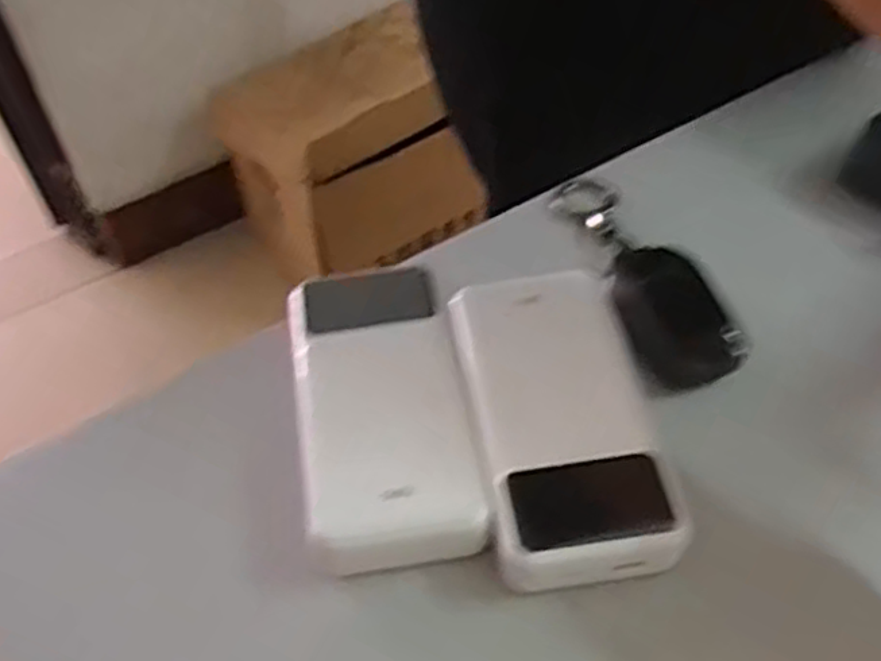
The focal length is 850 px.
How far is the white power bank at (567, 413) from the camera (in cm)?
34.7
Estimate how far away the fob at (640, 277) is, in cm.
40.3
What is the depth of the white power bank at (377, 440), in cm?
35.4
